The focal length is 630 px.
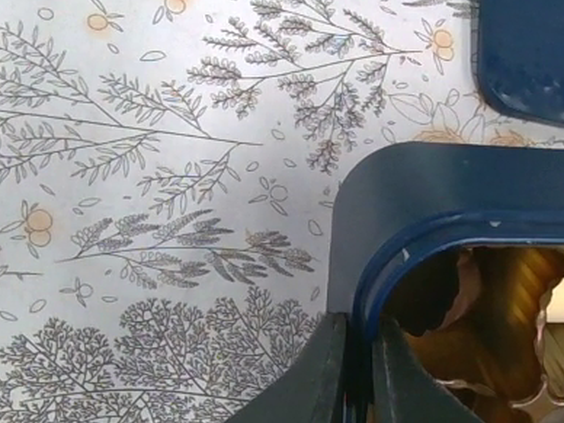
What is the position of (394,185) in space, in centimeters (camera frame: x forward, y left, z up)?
(14.4, -2.6, 0.6)

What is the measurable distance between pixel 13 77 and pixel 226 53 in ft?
0.312

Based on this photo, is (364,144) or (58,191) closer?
(58,191)

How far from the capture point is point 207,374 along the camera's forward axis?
0.284 m

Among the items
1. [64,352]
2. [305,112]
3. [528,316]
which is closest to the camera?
[528,316]

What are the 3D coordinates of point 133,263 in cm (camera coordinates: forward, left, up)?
(29.0, 6.5, -2.4)

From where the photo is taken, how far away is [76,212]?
29.2 cm

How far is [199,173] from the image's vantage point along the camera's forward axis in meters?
0.303

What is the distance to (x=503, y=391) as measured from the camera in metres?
0.152

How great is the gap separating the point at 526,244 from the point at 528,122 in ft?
0.781

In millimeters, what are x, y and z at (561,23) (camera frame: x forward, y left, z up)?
(345, -160, 108)

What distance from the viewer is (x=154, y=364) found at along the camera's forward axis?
282 millimetres

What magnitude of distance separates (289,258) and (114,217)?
0.081m

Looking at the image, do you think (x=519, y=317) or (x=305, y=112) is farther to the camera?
(x=305, y=112)

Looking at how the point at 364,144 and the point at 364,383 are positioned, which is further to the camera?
the point at 364,144

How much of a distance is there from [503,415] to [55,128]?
23.3 centimetres

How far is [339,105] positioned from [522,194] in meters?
0.199

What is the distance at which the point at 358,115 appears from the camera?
0.319 m

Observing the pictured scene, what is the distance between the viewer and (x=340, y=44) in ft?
1.070

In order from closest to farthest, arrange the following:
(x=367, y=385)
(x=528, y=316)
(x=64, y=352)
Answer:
(x=367, y=385) → (x=528, y=316) → (x=64, y=352)

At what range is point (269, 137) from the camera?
311 mm

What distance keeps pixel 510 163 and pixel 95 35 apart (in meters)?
0.224

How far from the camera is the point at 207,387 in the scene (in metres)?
0.283
